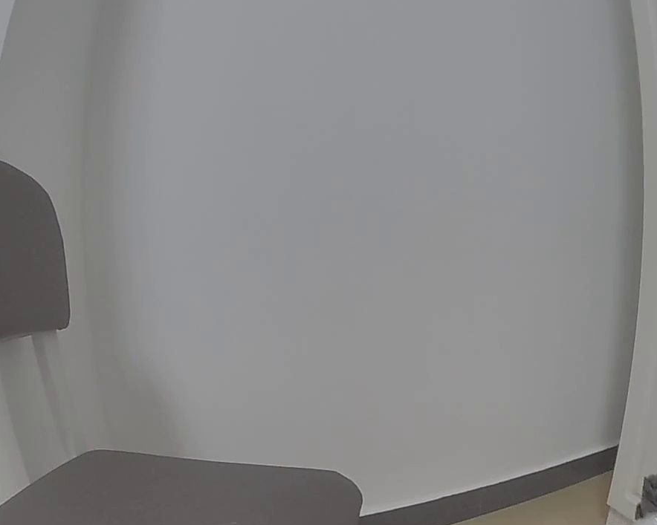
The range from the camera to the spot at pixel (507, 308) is 79 cm.
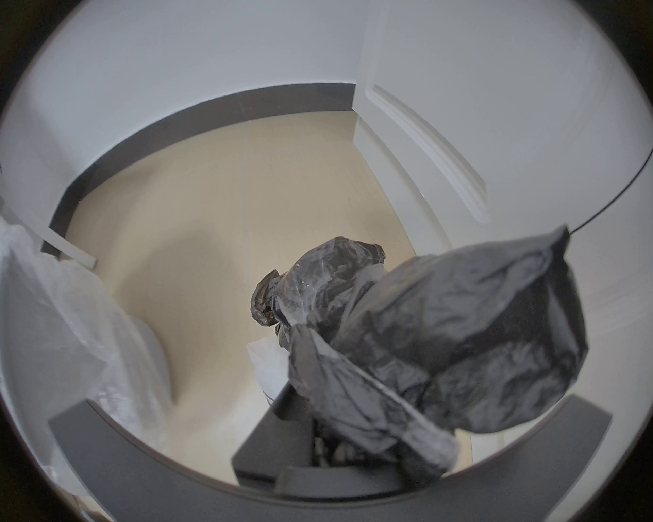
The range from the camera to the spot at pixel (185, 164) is 33 cm.
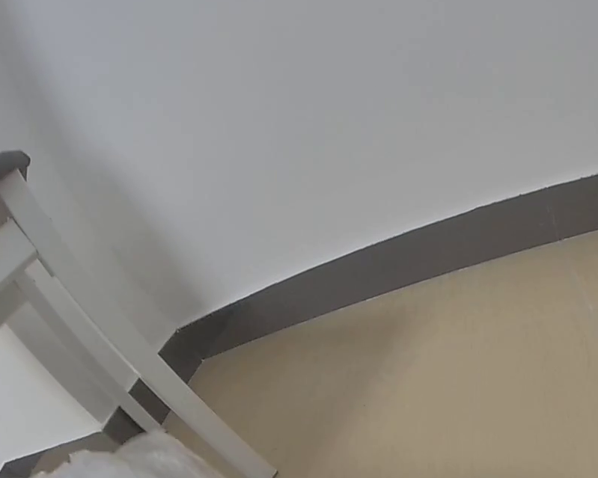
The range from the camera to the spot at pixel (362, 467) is 36 cm.
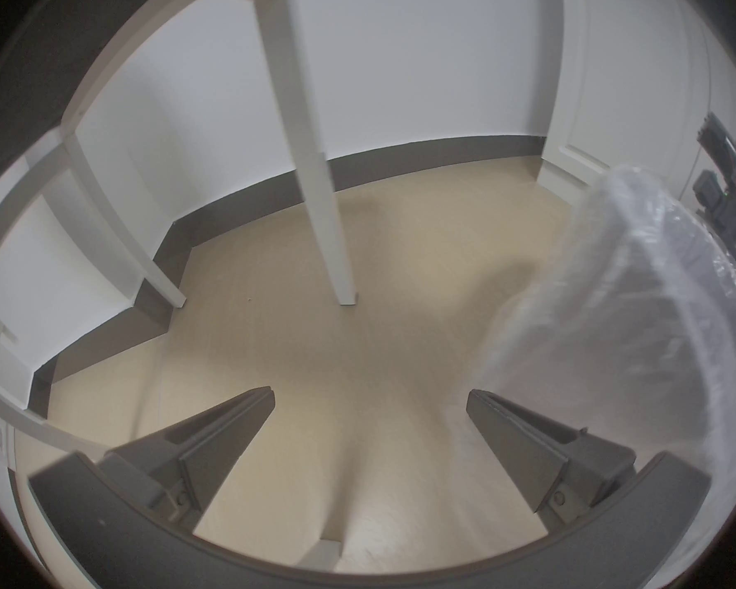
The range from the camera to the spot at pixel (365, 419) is 23 cm.
